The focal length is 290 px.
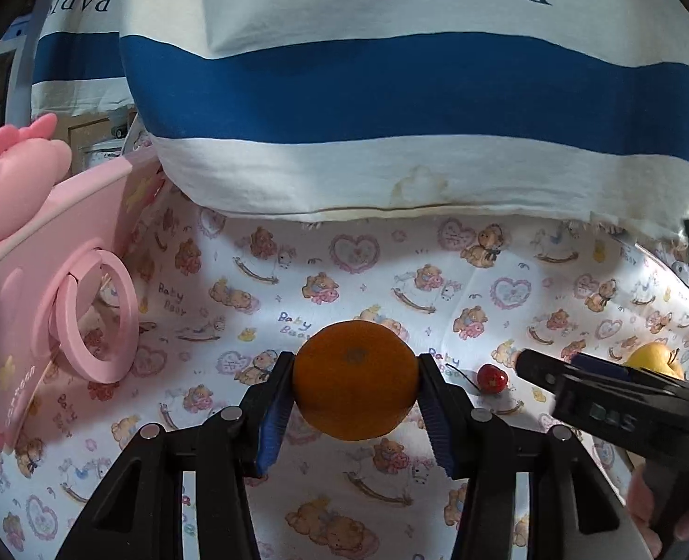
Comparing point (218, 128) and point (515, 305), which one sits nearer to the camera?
point (218, 128)

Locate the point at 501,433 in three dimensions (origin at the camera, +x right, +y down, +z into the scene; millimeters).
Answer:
(42, 41, 60)

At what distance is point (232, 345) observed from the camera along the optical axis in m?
0.21

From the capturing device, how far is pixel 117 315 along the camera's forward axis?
21.7cm

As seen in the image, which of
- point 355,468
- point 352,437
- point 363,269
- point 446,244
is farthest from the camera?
point 363,269

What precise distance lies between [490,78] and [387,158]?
0.07 m

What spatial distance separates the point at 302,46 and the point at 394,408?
177 millimetres

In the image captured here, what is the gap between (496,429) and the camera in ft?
0.20

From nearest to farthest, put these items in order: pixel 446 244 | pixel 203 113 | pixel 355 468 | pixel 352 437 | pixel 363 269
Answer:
pixel 352 437
pixel 203 113
pixel 355 468
pixel 446 244
pixel 363 269

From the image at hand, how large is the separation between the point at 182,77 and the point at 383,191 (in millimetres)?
131

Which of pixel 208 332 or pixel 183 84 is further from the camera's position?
pixel 208 332

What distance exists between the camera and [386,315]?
9.39 inches

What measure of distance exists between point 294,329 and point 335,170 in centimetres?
14.0

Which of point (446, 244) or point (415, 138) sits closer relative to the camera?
point (415, 138)

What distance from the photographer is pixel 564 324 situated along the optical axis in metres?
0.20

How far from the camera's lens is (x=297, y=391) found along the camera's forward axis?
97mm

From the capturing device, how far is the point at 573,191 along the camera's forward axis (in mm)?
120

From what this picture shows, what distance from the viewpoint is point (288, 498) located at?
0.12m

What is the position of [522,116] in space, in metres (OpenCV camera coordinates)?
(0.091, -0.086, 0.109)

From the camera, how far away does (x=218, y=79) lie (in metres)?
0.12

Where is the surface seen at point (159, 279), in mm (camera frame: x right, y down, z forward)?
(-187, -2, 247)

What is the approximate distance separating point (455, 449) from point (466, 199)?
0.12m

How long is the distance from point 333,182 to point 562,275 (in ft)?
0.63
